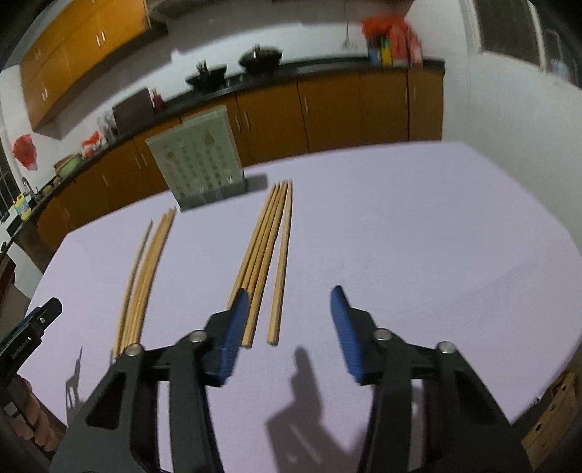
Prompt: Depth reading at the surface at [144, 277] (millimeters)? Digits only.
Response: 259

Prompt: What's the z-distance of the surface at [111, 211] from the camera (millimeters)? Digits only.
Response: 1447

Prompt: Tell me the distance from the camera to the surface at [411, 264]. I need it in millimeters. Digits only.
Response: 206

Prompt: From where this photo was taken, how far away is the surface at [106, 168] (millimeters)? Digits only.
Response: 1205

Prompt: distance camera the surface at [439, 340]
I need it in millimeters. Digits only.
Response: 141

Prompt: Which has the lower depth value, the surface at [383, 131] or the surface at [411, 372]?
Response: surface at [411, 372]

Prompt: Find the distance between the surface at [106, 168] and the surface at [383, 131]. I need it in millimeters. Digits only.
Response: 2090

